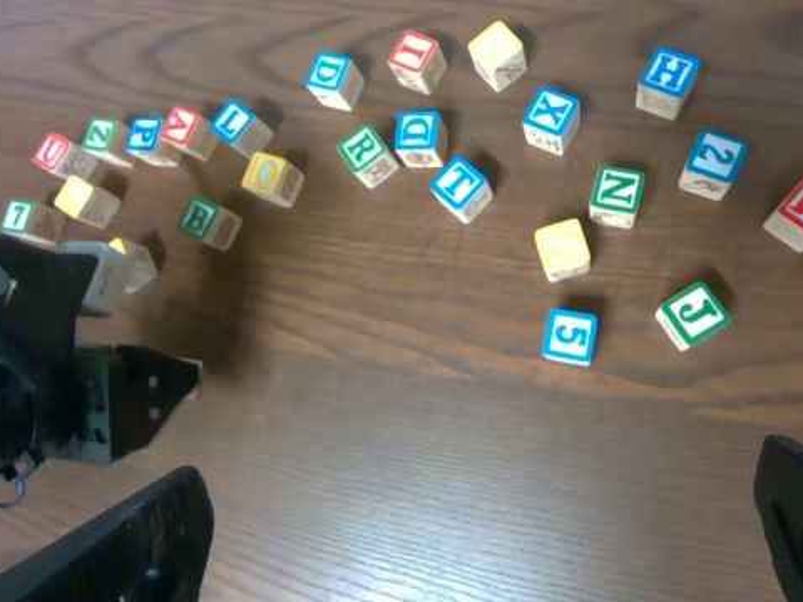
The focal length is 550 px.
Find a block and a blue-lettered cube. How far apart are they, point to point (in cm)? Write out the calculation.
Block: at (460, 186), depth ≈ 37.4 cm
Blue-lettered cube: at (549, 119), depth ≈ 37.0 cm
Offset across the image ≈ 7.5 cm
Depth offset = 37.4 - 37.0 = 0.4 cm
Distance = √(offset across the image² + depth offset²) = √(7.5² + 0.4²) = 7.5 cm
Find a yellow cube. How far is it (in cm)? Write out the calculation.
Position in the image: (561, 236)
Edge pixels: (556, 225), (571, 276)
Span in pixels = √((571 - 556)² + (276 - 225)²) = 53 px
Real span ≈ 3.5 cm
Depth = focal length · real span / span in pixels = 550 · 3.5 / 53 = 36.3 cm
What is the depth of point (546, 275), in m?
0.38
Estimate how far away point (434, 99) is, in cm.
42.7
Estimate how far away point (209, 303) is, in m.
0.43
